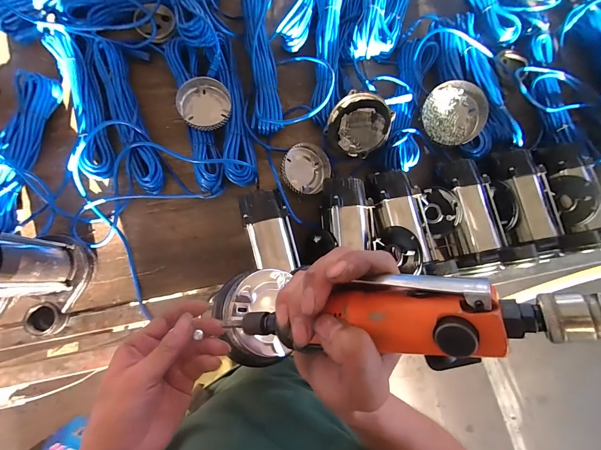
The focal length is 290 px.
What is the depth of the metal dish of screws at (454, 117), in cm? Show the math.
Edge pixels: (420, 112), (489, 112)
Physical size: about 15.0 cm
Apparent size = 489 - 420 = 69 px
Depth = focal length * physical size / apparent size = 290 * 15.0 / 69 = 63.0 cm
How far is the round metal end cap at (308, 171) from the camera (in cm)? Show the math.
Edge pixels: (305, 142), (305, 195)
Physical size: about 11.3 cm
Apparent size = 195 - 142 = 53 px
Depth = focal length * physical size / apparent size = 290 * 11.3 / 53 = 61.8 cm
